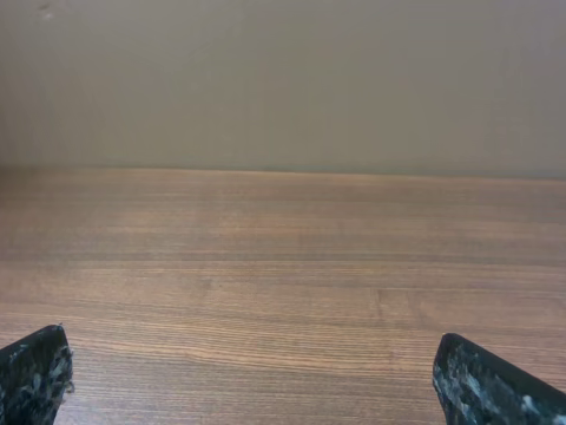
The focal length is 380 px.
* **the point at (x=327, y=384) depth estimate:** 285 millimetres
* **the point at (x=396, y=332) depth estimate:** 333 millimetres
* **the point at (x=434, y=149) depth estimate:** 617 millimetres
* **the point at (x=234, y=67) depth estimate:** 566 millimetres
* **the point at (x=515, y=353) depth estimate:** 318 millimetres
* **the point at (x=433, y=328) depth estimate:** 339 millimetres
